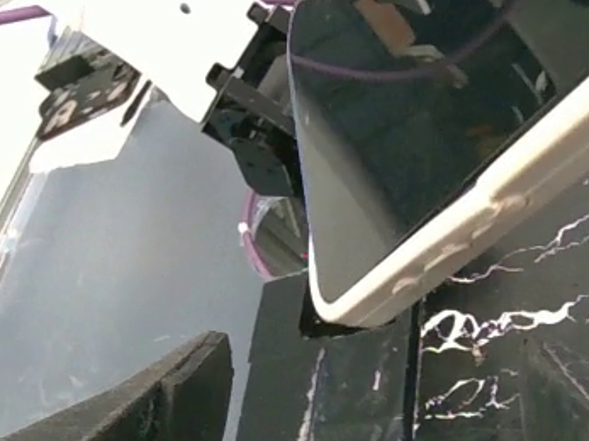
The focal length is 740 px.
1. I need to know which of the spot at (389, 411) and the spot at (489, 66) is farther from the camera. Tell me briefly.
The spot at (389, 411) is the more distant one.
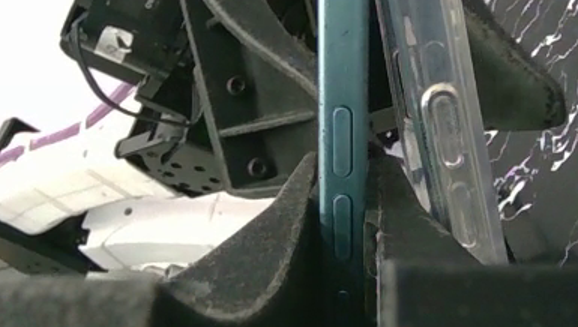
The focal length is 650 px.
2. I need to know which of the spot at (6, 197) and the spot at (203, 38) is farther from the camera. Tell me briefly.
The spot at (6, 197) is the more distant one.
